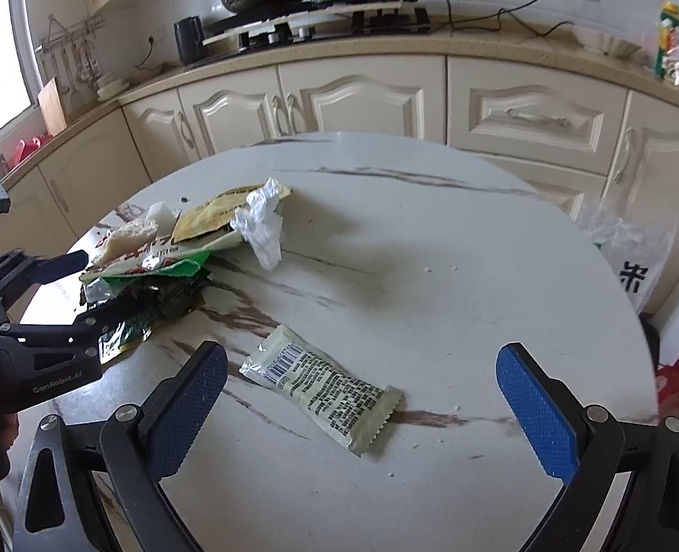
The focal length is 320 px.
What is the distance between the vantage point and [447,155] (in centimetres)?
31.5

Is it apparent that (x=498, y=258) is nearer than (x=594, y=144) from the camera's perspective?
Yes

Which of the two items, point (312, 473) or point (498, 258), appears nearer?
point (312, 473)

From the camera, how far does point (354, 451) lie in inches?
5.44

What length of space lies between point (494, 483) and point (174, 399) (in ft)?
0.450

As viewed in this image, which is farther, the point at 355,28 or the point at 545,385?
the point at 355,28

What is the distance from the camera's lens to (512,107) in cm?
54.7

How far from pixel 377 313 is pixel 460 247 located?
0.268ft

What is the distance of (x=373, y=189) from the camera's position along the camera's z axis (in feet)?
0.938

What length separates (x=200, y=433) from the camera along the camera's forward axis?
15.3 cm

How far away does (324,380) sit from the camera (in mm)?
163

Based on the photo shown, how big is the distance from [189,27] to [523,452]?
5.731 ft

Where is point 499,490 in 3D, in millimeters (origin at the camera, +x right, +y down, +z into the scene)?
(71, 101, 111)

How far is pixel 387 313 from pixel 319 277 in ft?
0.183

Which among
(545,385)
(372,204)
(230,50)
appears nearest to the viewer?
(545,385)

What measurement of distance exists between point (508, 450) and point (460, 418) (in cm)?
3.1

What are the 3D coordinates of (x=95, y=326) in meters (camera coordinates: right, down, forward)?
(-0.157, 0.035, 0.161)

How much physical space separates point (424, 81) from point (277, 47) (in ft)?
1.341

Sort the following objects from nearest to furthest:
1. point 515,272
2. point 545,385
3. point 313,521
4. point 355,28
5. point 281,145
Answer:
point 545,385
point 313,521
point 515,272
point 281,145
point 355,28

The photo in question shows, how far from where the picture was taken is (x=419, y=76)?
1.917 feet

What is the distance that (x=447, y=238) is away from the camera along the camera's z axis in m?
0.229

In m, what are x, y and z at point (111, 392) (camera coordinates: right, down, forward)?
(-0.161, 0.084, 0.174)

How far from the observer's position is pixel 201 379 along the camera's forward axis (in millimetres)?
92
